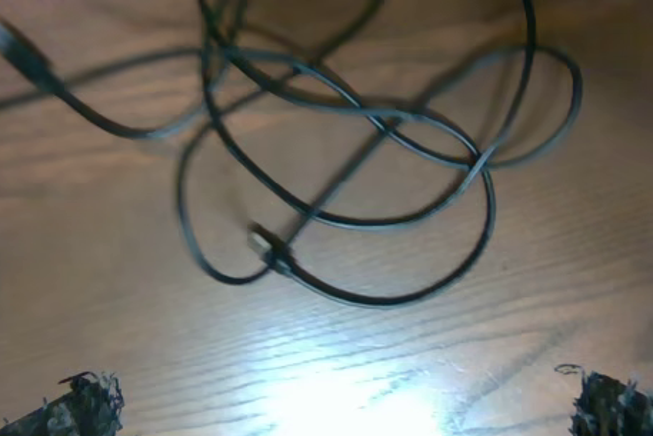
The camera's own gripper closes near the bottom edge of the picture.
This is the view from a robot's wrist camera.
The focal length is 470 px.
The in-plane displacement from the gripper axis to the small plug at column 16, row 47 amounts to 19.5 centimeters to the left and 7.0 centimeters up.
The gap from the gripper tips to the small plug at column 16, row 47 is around 31.1 centimeters.
